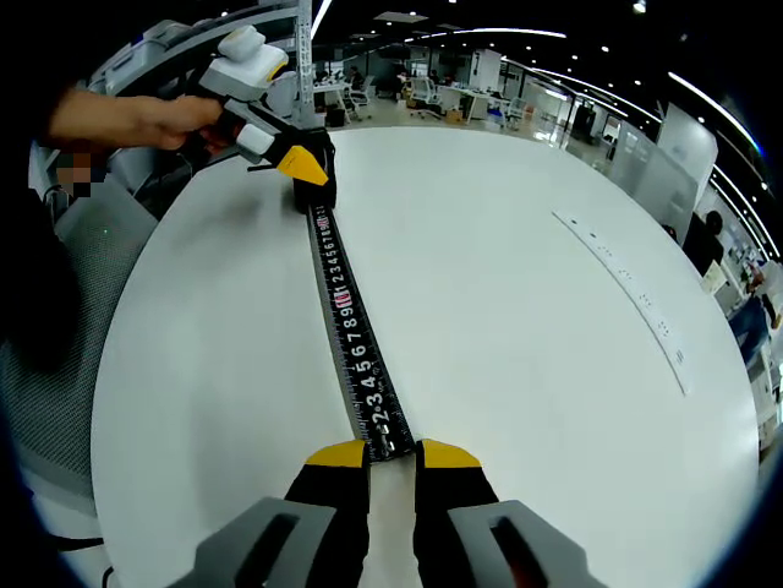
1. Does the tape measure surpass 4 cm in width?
nope
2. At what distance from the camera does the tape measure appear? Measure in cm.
roughly 11.6 cm
